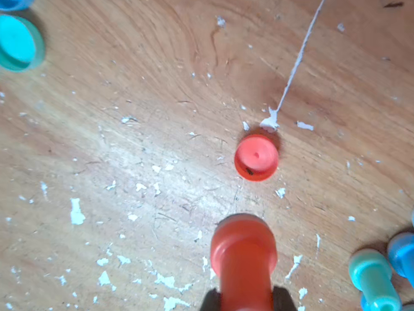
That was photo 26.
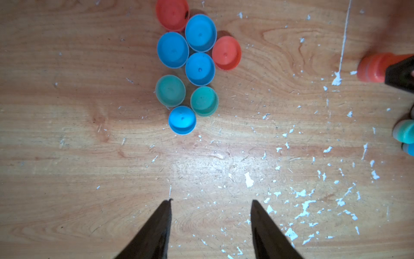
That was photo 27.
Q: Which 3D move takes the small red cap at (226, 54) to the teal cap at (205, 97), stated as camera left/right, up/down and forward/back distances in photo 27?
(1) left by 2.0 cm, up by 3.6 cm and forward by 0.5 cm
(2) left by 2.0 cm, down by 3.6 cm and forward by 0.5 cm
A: (2) left by 2.0 cm, down by 3.6 cm and forward by 0.5 cm
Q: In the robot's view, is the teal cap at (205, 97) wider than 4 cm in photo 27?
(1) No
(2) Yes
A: (1) No
